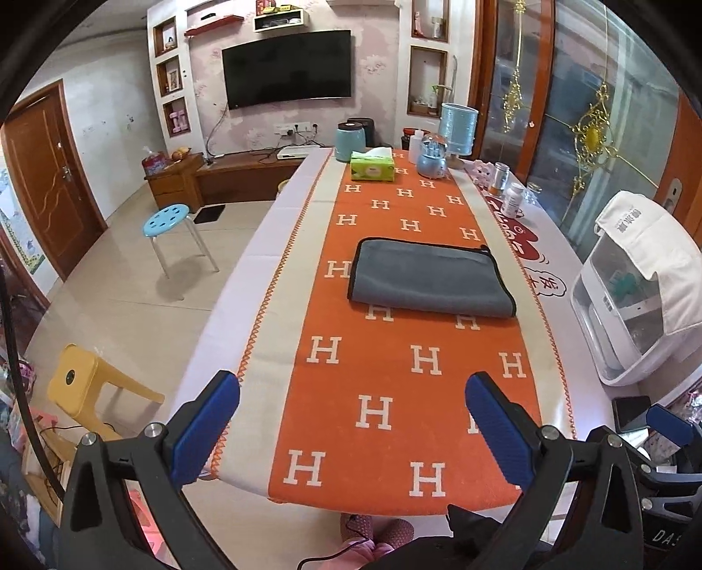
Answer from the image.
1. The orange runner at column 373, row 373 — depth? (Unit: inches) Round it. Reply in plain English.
In camera coordinates, the orange runner at column 373, row 373 has a depth of 15 inches.
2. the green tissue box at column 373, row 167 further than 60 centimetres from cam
yes
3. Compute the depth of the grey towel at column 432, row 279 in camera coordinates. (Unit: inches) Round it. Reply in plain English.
The distance from the camera to the grey towel at column 432, row 279 is 19 inches.
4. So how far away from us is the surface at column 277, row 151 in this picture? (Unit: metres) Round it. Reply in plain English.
The surface at column 277, row 151 has a depth from the camera of 2.11 metres.
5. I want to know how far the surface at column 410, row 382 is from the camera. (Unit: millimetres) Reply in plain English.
From where the picture was taken, the surface at column 410, row 382 is about 360 millimetres away.
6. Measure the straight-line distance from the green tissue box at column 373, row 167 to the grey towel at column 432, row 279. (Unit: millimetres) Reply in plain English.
The 3D distance between the green tissue box at column 373, row 167 and the grey towel at column 432, row 279 comes to 456 millimetres.
